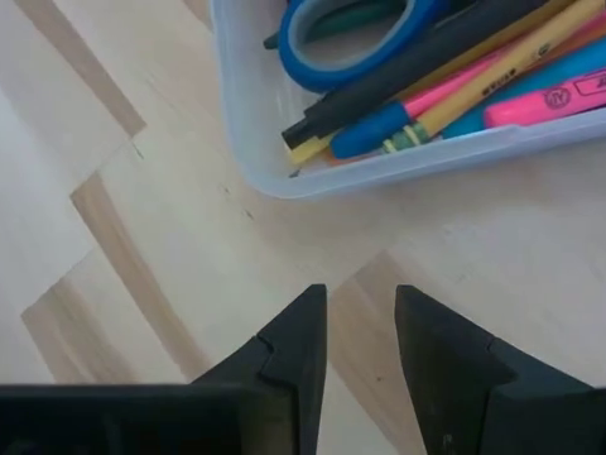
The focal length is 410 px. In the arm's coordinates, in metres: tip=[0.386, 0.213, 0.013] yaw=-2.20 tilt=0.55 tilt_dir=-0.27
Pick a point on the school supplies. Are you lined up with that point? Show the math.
School supplies: pixel (511, 57)
Going straight down, the gripper lands at: (372, 298)
Offset right in the picture ≈ 0.044 m
Offset up in the picture ≈ 0.069 m
Picture right, in the arm's axes = (cos(yaw), sin(yaw)) = (cos(-2.20), sin(-2.20)) = (-0.589, -0.808)
Picture up, in the arm's axes = (-sin(yaw), cos(yaw)) = (0.808, -0.589)
Move = offset right · picture right + offset up · picture up = 0.044 · (-0.589, -0.808) + 0.069 · (0.808, -0.589) = (0.030, -0.076) m
Goal = tip + move = (0.386, 0.213) + (0.030, -0.076) = (0.416, 0.137) m
Length of the move = √(0.030² + (-0.076)²) = 0.082 m
Lined up (within 0.02 m)? 0.082 ≥ 0.02, so no
